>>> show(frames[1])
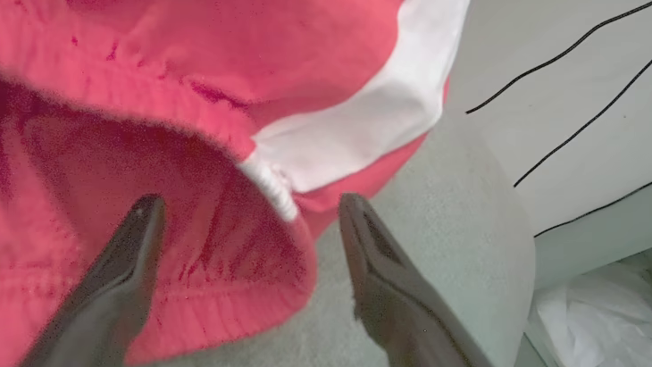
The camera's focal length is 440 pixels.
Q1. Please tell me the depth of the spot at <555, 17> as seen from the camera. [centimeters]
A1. Roughly 87.5 cm.

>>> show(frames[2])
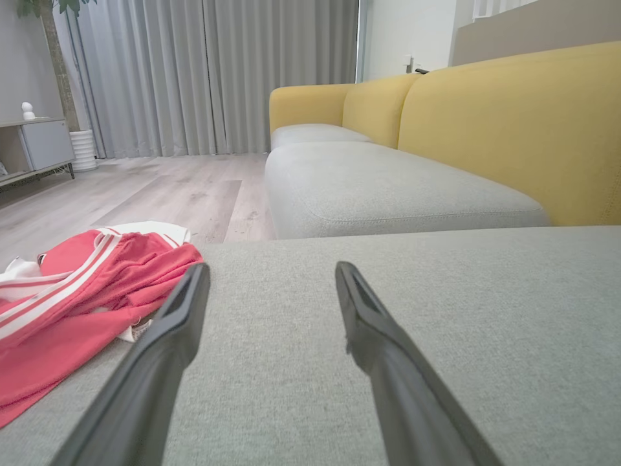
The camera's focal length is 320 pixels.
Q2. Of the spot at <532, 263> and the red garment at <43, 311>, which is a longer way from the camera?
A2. The spot at <532, 263>.

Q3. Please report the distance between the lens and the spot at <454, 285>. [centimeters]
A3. Roughly 33.0 cm.

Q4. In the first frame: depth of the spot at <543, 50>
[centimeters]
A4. Roughly 89.6 cm.

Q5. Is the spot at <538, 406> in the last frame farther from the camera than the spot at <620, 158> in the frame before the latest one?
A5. No.

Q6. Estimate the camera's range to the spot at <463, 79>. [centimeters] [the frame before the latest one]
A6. Roughly 96.4 cm.

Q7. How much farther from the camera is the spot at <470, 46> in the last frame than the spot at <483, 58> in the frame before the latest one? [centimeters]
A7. 69.9 cm.

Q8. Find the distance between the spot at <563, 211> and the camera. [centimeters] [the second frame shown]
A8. Roughly 78.0 cm.

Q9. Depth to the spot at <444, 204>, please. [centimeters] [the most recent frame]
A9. Roughly 72.7 cm.

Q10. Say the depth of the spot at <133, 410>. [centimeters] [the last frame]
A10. Roughly 5.5 cm.

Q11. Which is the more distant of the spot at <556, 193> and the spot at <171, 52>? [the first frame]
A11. The spot at <556, 193>.

